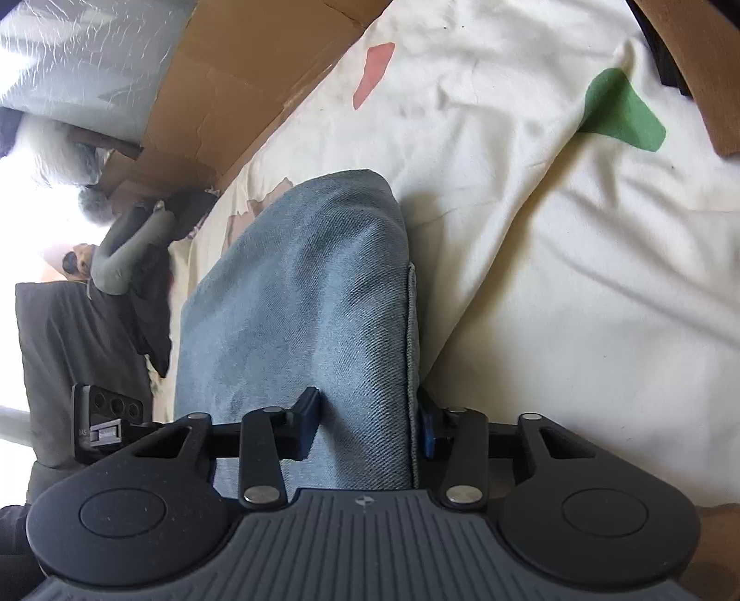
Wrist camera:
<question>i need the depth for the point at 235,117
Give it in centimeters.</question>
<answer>Looks like 50.5cm.</answer>
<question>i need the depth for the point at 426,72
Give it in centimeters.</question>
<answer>Looks like 19.3cm.</answer>
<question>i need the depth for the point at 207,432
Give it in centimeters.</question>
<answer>Looks like 7.9cm.</answer>
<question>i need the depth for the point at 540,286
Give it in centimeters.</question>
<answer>Looks like 11.9cm.</answer>
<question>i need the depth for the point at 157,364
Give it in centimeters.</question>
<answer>Looks like 62.9cm.</answer>
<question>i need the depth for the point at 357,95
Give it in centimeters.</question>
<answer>Looks like 26.0cm.</answer>
